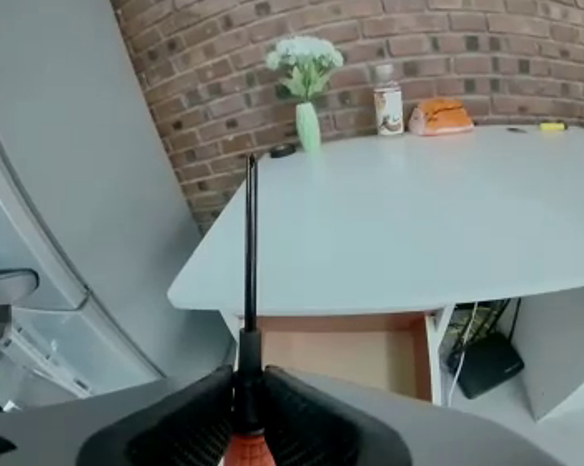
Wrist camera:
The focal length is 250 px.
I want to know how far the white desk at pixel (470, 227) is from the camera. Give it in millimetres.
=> That's 291 mm.
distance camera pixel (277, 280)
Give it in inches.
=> Roughly 10.9 in.
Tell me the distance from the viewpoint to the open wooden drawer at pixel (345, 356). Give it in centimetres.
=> About 41.4 cm.
